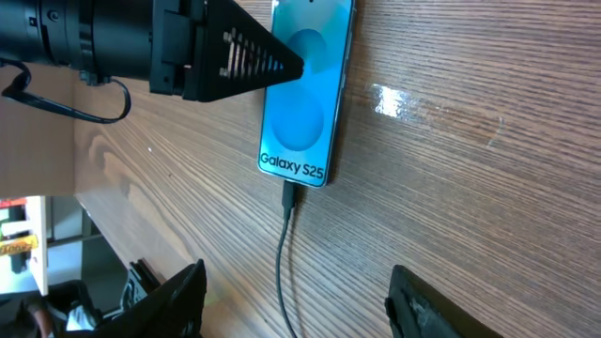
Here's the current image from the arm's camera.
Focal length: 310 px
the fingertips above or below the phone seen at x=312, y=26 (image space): below
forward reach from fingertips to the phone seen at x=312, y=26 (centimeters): 18.0
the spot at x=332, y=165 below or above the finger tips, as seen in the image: above
